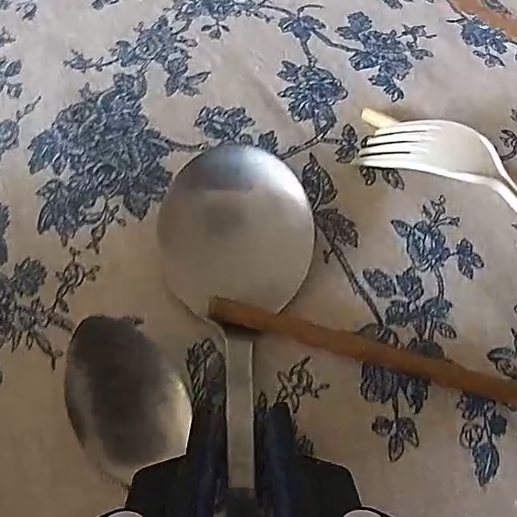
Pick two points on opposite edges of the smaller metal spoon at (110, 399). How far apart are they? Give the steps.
True size ≈ 3.2 cm
Edge pixels: (67, 412), (185, 379)
Apparent size = sqrt((185 - 67)^2 + (412 - 379)^2) = 123 px
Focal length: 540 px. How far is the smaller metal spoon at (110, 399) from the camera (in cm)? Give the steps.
Distance from the camera = focal length * true size / apparent size = 540 * 3.2 / 123 = 14.0 cm
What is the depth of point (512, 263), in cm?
15.1
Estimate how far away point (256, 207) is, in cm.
14.7
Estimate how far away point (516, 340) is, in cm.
13.9
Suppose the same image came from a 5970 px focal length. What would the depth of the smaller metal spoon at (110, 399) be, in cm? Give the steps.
Distance from the camera = focal length * true size / apparent size = 5970 * 3.2 / 123 = 155.3 cm
